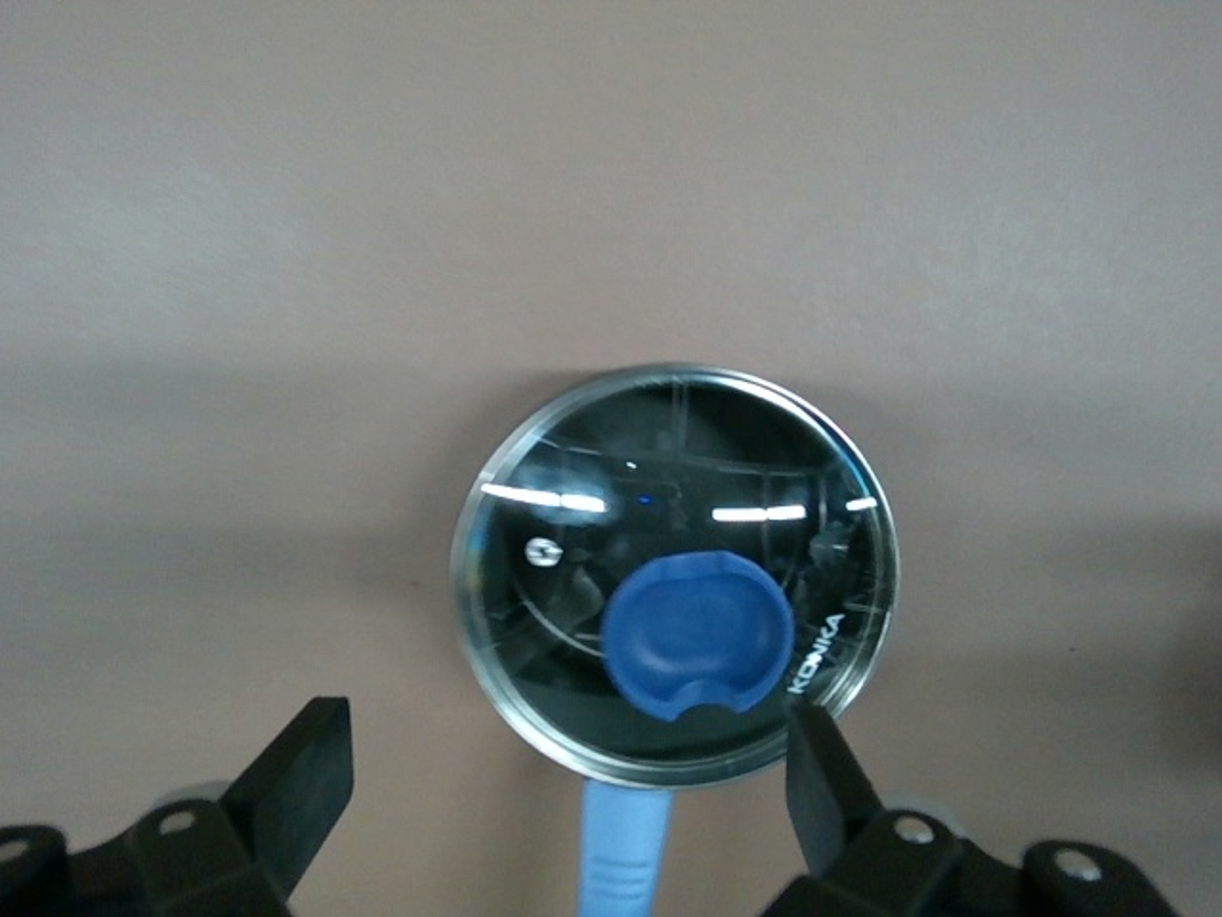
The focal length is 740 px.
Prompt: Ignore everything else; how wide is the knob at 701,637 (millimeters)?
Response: Around 62 millimeters.

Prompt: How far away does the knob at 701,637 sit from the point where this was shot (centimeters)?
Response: Around 24.1 centimeters.

